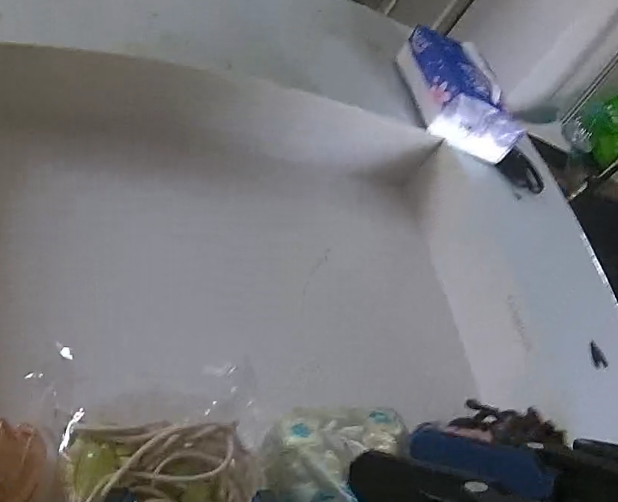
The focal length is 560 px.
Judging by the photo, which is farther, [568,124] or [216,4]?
[568,124]

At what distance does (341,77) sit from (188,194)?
0.765ft

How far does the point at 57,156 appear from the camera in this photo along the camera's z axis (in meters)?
0.262

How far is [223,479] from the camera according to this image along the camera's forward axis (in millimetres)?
172

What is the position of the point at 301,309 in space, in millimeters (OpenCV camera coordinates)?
(-4, 29, 280)

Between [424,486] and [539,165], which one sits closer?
[424,486]

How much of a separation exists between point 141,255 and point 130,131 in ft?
0.277

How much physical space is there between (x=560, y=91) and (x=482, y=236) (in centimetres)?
177.7

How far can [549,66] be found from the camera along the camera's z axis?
5.666ft

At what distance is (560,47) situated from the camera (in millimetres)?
1664

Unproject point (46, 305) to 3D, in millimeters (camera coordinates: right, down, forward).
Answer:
(-107, 20, 212)

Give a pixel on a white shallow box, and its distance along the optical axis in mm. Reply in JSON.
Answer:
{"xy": [121, 141], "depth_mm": 289}

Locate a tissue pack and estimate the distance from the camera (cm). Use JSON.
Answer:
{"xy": [458, 89], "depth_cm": 44.8}

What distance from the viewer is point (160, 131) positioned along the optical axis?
0.301 m

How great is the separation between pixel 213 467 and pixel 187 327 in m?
0.081

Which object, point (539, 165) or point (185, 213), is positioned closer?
point (185, 213)

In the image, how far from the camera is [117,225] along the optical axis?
10.01 inches

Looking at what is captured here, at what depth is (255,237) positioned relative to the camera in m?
0.293

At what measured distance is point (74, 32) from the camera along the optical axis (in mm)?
341
